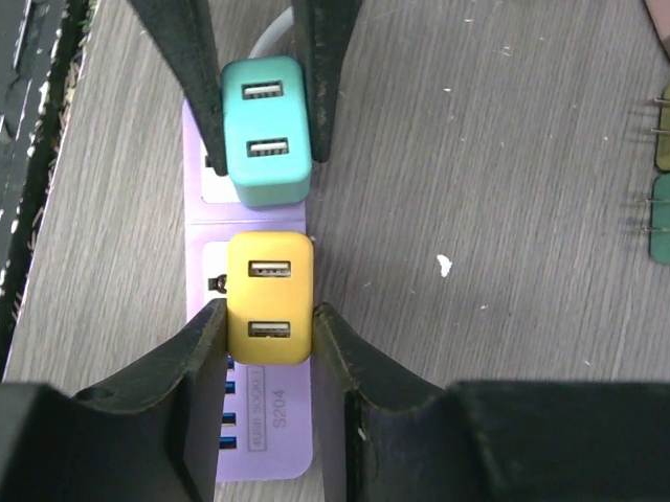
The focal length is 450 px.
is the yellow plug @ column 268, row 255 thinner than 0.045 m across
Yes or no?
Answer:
Yes.
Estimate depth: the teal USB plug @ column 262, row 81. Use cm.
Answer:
13.7 cm.
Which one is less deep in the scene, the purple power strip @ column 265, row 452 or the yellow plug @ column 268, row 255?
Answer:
The yellow plug.
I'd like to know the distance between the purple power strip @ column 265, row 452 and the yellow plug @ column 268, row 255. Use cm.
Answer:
9.1 cm.
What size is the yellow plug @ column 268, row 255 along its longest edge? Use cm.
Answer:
3.9 cm.
